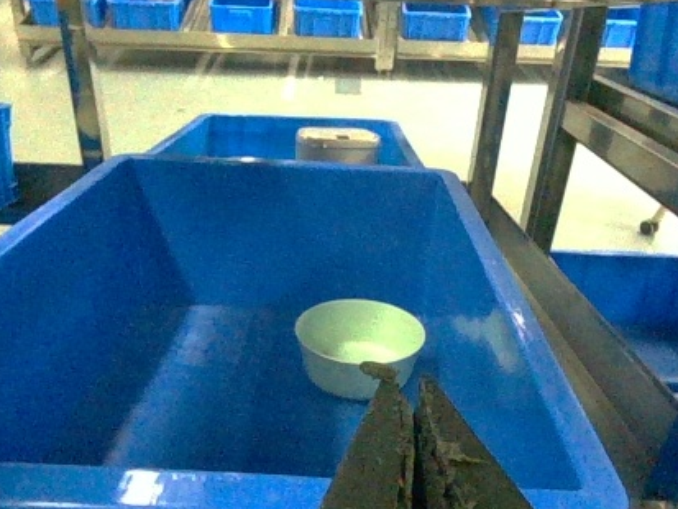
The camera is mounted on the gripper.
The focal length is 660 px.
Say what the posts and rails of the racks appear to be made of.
They appear to be made of shiny metal, possibly stainless steel.
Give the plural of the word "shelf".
Shelves
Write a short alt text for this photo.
A pale bowl sits inside a blue bin, with a dark gripper reaching in from the bottom of the view.
what is distance of the spot at [222, 447] to the camera
No need to be exact.
524 millimetres
Give me the range from the camera to the bowl near [358, 345]. No need to be exact.
663 millimetres
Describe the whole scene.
A large blue bin holds a single pale, round bowl, and the dark jaws of a gripper come in from the bottom edge. Behind it is another blue bin with a pale, rounded object showing above its rim. Metal racks stand around the bins, and a row of smaller blue bins lines a shelf in the background.
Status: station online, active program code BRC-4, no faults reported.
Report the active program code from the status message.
The active program code is BRC-4.
